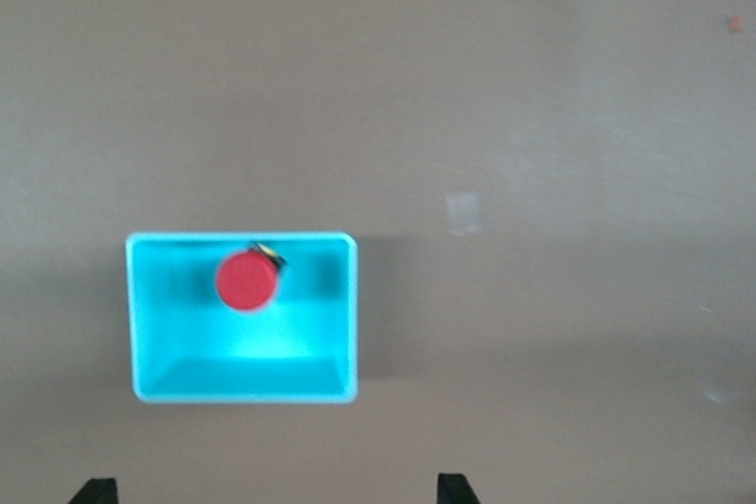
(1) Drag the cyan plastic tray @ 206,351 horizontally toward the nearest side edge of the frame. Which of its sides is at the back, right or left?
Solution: right
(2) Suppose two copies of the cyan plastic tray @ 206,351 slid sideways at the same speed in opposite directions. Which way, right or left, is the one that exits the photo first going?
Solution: left
